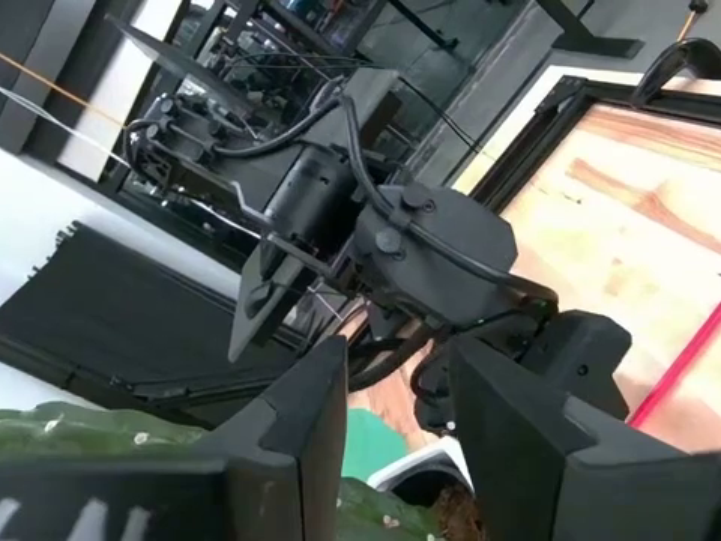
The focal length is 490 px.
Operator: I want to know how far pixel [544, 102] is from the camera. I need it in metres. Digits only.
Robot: 0.672
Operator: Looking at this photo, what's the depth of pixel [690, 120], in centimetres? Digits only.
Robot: 46.4
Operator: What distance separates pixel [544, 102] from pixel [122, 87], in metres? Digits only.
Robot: 3.495
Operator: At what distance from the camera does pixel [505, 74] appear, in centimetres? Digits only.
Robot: 321.5
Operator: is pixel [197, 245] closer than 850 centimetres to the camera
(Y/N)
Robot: Y
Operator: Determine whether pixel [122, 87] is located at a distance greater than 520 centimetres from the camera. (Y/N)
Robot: N
